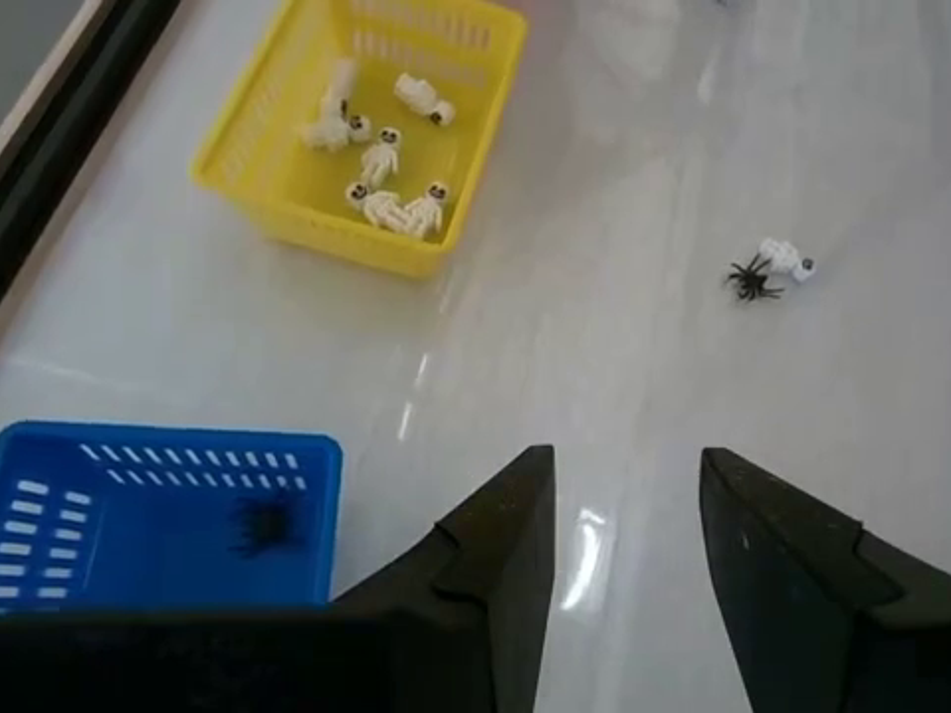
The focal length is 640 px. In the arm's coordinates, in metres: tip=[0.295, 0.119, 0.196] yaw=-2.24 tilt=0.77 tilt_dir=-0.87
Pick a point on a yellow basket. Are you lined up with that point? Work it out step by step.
Yellow basket: pixel (262, 173)
Spot straight below the gripper: (514, 572)
Gap right in the picture: about -0.133 m
Gap up in the picture: about 0.180 m
Picture right, in the arm's axes = (cos(yaw), sin(yaw)) = (cos(-2.24), sin(-2.24)) = (-0.620, -0.784)
Picture up, in the arm's axes = (-sin(yaw), cos(yaw)) = (0.784, -0.620)
Move = gap right * picture right + gap up * picture up = -0.133 * (-0.620, -0.784) + 0.180 * (0.784, -0.620) = (0.224, -0.007) m
Target = tip + move = (0.295, 0.119) + (0.224, -0.007) = (0.519, 0.112) m
Length of the move = sqrt(0.224^2 + (-0.007)^2) = 0.224 m
Lined up (within 0.02 m)? 0.224 >= 0.02, so no
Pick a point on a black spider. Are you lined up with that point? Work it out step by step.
Black spider: pixel (266, 525)
Spot straight below the gripper: (514, 572)
Gap right in the picture: about -0.108 m
Gap up in the picture: about 0.016 m
Picture right, in the arm's axes = (cos(yaw), sin(yaw)) = (cos(-2.24), sin(-2.24)) = (-0.620, -0.784)
Picture up, in the arm's axes = (-sin(yaw), cos(yaw)) = (0.784, -0.620)
Move = gap right * picture right + gap up * picture up = -0.108 * (-0.620, -0.784) + 0.016 * (0.784, -0.620) = (0.080, 0.075) m
Target = tip + move = (0.295, 0.119) + (0.080, 0.075) = (0.375, 0.194) m
Length of the move = sqrt(0.080^2 + 0.075^2) = 0.110 m
Lined up (within 0.02 m)? 0.110 >= 0.02, so no
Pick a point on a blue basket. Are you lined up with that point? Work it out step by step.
Blue basket: pixel (52, 460)
Spot straight below the gripper: (514, 572)
Gap right in the picture: about -0.174 m
Gap up in the picture: about 0.032 m
Picture right, in the arm's axes = (cos(yaw), sin(yaw)) = (cos(-2.24), sin(-2.24)) = (-0.620, -0.784)
Picture up, in the arm's axes = (-sin(yaw), cos(yaw)) = (0.784, -0.620)
Move = gap right * picture right + gap up * picture up = -0.174 * (-0.620, -0.784) + 0.032 * (0.784, -0.620) = (0.133, 0.117) m
Target = tip + move = (0.295, 0.119) + (0.133, 0.117) = (0.428, 0.236) m
Length of the move = sqrt(0.133^2 + 0.117^2) = 0.177 m
Lined up (within 0.02 m)? 0.177 >= 0.02, so no
